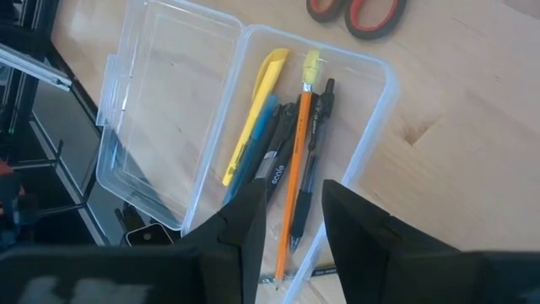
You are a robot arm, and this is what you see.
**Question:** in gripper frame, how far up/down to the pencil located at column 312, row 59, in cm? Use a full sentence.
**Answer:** The up/down move of the end effector in its own frame that lines it up with the pencil located at column 312, row 59 is 4.9 centimeters up.

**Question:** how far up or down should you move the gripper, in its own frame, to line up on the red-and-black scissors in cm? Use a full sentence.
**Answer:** Viewed through the wrist-mounted camera, the red-and-black scissors are displaced vertically from the gripper's boresight by 8.1 centimeters up.

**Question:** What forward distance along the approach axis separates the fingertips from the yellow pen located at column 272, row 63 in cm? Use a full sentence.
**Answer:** The axial distance from the jaws to the yellow pen located at column 272, row 63 is 14.3 centimeters.

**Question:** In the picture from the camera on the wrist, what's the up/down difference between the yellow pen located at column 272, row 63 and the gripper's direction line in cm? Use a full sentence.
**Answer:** According to the wrist camera, the yellow pen located at column 272, row 63 sits relative to the claw's center line at 4.5 centimeters up.

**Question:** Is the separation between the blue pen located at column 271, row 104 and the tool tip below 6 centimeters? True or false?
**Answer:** False

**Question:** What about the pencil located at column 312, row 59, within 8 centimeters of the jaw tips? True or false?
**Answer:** False

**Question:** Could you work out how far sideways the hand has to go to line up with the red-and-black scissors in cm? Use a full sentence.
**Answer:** Centering the tool tip on the red-and-black scissors calls for a sideways translation of 3.1 centimeters right.

